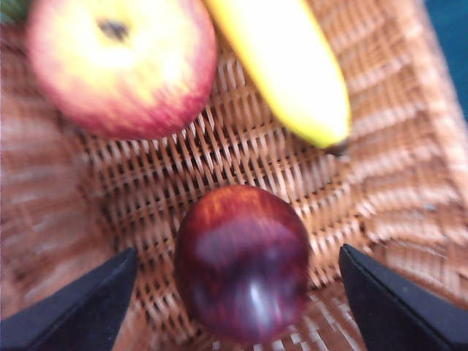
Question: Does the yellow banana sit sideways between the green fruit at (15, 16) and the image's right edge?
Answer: yes

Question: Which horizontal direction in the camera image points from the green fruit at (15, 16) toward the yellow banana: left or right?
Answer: right

